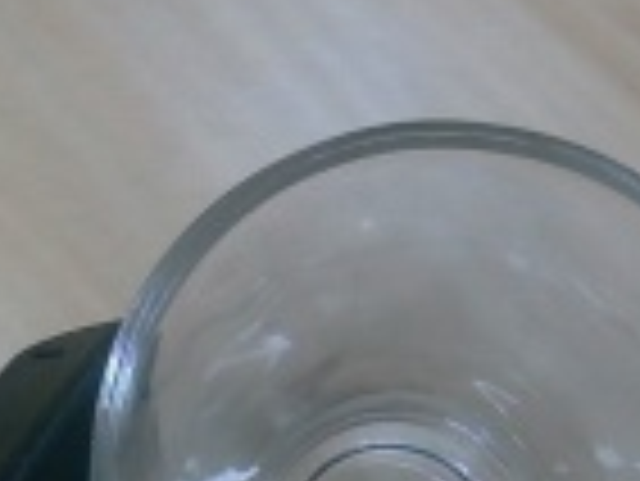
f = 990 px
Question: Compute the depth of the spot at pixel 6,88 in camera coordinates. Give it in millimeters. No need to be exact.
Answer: 258 mm

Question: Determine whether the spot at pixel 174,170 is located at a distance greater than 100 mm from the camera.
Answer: yes

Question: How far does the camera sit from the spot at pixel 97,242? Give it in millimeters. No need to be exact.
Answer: 243 mm

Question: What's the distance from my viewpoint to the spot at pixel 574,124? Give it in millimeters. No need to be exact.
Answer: 260 mm

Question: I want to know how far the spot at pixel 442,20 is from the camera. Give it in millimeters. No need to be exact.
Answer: 271 mm

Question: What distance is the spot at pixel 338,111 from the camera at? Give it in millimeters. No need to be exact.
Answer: 259 mm

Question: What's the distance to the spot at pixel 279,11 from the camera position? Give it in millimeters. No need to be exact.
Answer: 270 mm

